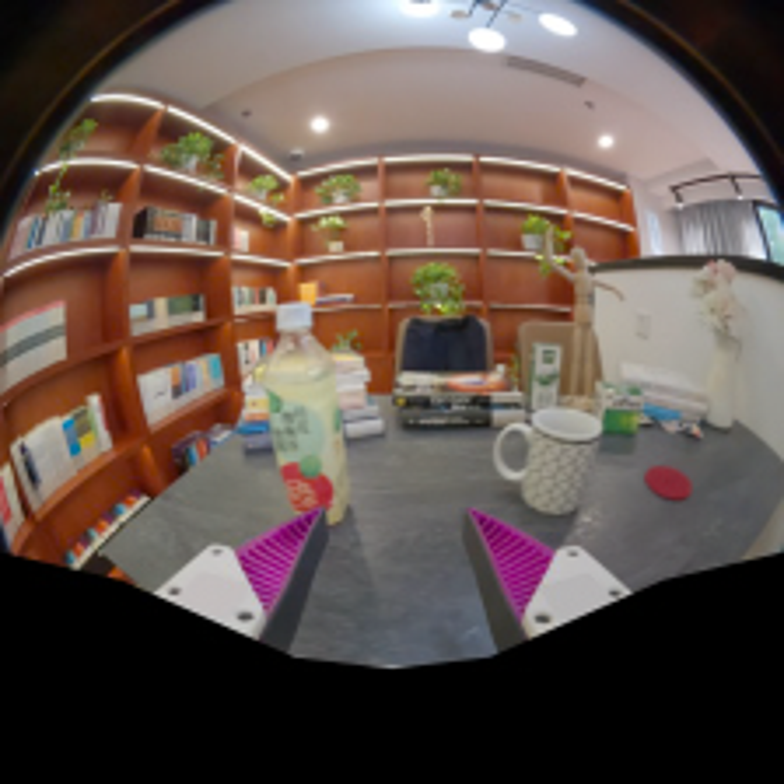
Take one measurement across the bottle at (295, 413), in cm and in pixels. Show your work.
Actual span ≈ 6.1 cm
Endpoints: (269, 417), (338, 407)
Span in pixels = √((338 - 269)² + (417 - 407)²) = 70 px
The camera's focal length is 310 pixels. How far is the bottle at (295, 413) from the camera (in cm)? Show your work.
Distance from the camera = focal length × actual span / span in pixels = 310 × 6.1 / 70 = 27.0 cm
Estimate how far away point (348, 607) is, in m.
0.18
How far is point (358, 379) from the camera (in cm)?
53.3
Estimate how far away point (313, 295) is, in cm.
250.8
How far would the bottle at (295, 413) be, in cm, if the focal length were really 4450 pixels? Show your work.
Distance from the camera = focal length × actual span / span in pixels = 4450 × 6.1 / 70 = 387.8 cm
